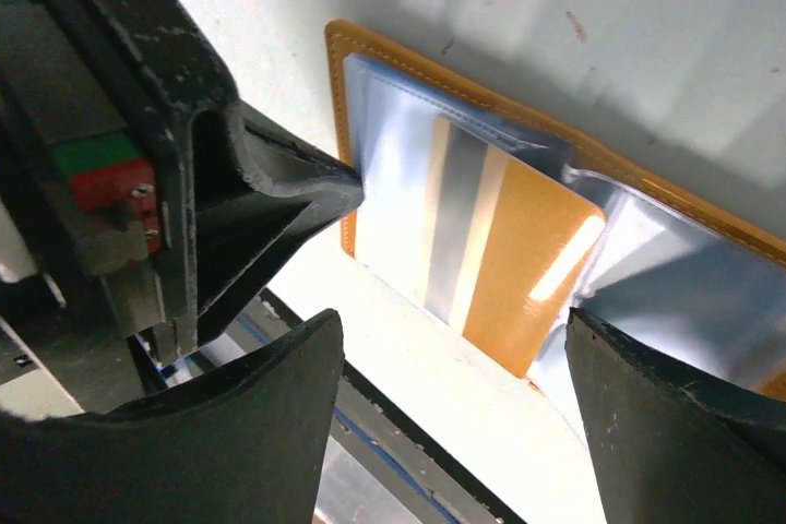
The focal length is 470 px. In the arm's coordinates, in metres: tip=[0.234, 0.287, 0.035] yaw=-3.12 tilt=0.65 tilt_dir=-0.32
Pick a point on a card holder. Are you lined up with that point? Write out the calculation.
Card holder: at (714, 292)
Going straight down, the gripper lands at: (480, 293)
Gap right in the image ~ 0.064 m
Gap up in the image ~ 0.031 m
Image right, in the arm's axes = (cos(yaw), sin(yaw)) = (cos(-3.12), sin(-3.12)) = (-1.000, -0.022)
Image up, in the arm's axes = (-sin(yaw), cos(yaw)) = (0.022, -1.000)
Move = gap right * image right + gap up * image up = 0.064 * (-1.000, -0.022) + 0.031 * (0.022, -1.000) = (-0.063, -0.032) m
Goal = tip + move = (0.234, 0.287) + (-0.063, -0.032) = (0.171, 0.255) m
Distance to move = sqrt((-0.063)**2 + (-0.032)**2) = 0.071 m
Lined up (within 0.02 m)? 0.071 >= 0.02, so no
